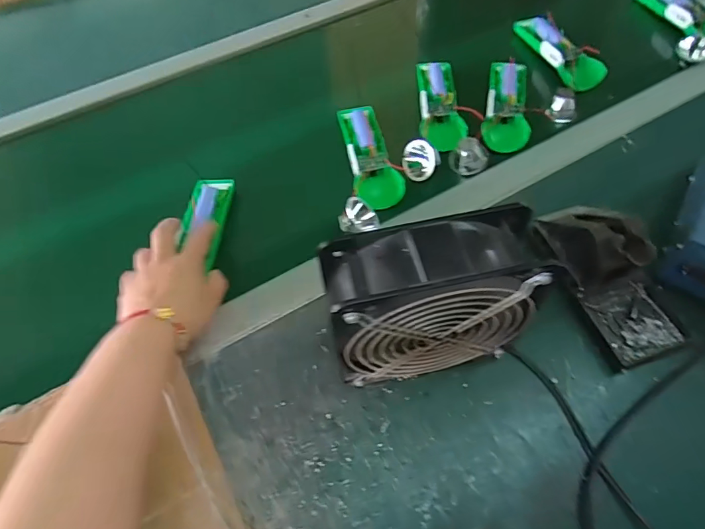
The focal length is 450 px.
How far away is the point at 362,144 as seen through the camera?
1.643 ft

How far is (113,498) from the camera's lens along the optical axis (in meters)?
0.232

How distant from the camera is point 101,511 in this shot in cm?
22.4

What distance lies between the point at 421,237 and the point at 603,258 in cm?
18.8

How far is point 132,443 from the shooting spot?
0.260 meters

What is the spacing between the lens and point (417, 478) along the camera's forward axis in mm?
342

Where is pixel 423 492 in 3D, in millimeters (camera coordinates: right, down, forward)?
(53, 172, 337)

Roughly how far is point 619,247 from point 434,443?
216mm

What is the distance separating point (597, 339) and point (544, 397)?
7.0 cm

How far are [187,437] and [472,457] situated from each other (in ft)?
0.743

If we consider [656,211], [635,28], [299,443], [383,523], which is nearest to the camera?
[383,523]

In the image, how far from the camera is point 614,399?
1.204 ft

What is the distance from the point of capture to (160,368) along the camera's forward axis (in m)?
0.308

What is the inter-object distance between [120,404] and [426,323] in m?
0.198

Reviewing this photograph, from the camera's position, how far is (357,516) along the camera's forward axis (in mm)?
331

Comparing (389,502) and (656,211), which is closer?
(389,502)

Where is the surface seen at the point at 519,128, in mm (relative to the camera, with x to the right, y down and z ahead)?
(188, -152, 502)

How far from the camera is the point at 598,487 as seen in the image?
0.332 m

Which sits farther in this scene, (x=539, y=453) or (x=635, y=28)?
(x=635, y=28)

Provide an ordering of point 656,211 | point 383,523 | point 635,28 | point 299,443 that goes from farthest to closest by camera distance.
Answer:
point 635,28
point 656,211
point 299,443
point 383,523

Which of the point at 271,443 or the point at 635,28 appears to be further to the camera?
the point at 635,28

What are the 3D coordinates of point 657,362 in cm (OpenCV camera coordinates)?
(25.7, 8.2, 37.7)

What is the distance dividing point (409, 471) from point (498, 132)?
372 mm
